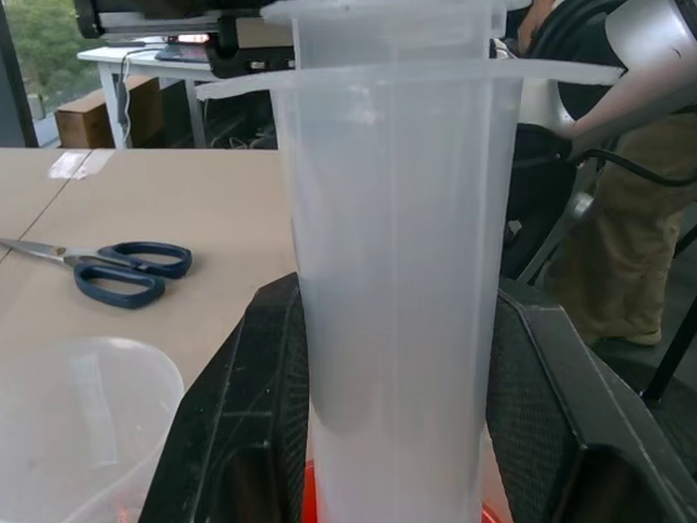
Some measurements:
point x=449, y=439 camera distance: 0.085 m
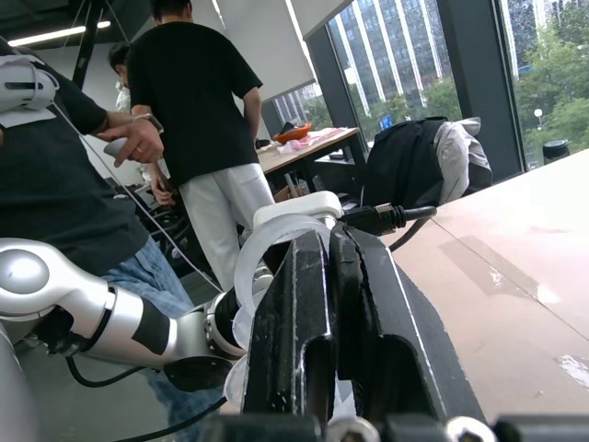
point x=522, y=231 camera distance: 0.510 m
